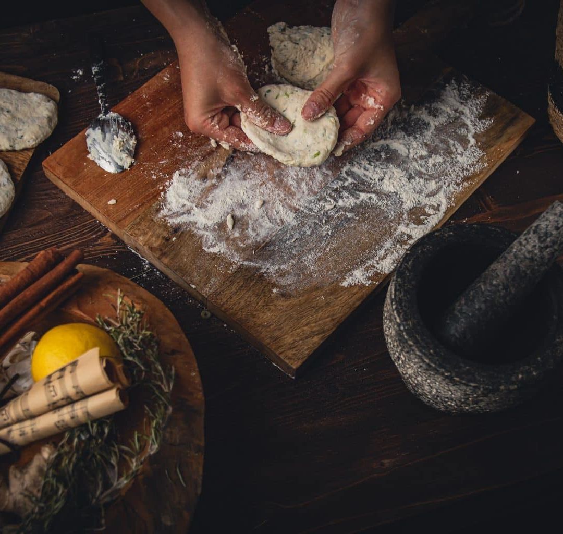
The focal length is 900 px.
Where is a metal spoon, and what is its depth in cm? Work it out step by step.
Position in the image: (107, 123)
Endpoints: (93, 35), (117, 171)
Size in the image = √((117 - 93)² + (171 - 35)²) = 138 px
Real size ≈ 14.3 cm
Distance from the camera = focal length × real size / size in the image = 900 × 14.3 / 138 = 93.3 cm
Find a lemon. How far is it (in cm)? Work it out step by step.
Position in the image: (69, 346)
Endpoints: (32, 360), (108, 334)
Size in the image = √((108 - 32)² + (360 - 334)²) = 80 px
Real size ≈ 6.7 cm
Distance from the camera = focal length × real size / size in the image = 900 × 6.7 / 80 = 75.4 cm
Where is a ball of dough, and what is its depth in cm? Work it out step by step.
Position in the image: (302, 131)
Endpoints: (258, 94), (329, 154)
Size in the image = √((329 - 258)² + (154 - 94)²) = 93 px
Real size ≈ 9.3 cm
Distance from the camera = focal length × real size / size in the image = 900 × 9.3 / 93 = 90.0 cm
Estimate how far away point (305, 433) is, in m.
0.864
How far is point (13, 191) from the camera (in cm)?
93.1
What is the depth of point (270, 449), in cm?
85.8
